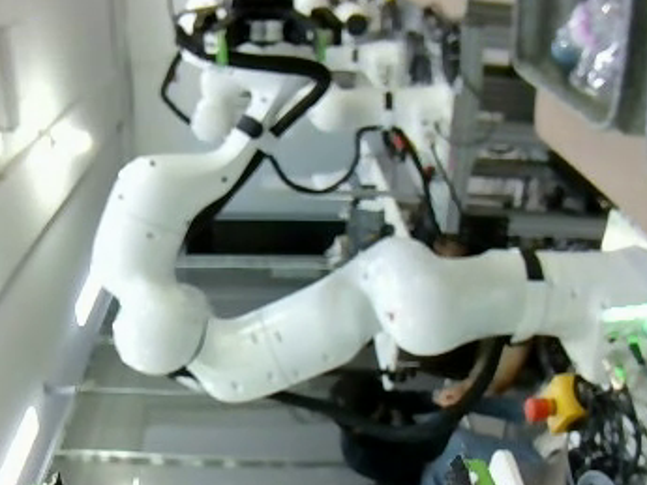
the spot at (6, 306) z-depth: 323.1 centimeters
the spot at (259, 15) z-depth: 71.9 centimeters
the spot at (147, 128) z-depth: 576.0 centimeters
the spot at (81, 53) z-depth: 446.6 centimeters
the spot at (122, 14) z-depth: 551.3 centimeters
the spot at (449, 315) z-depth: 82.3 centimeters
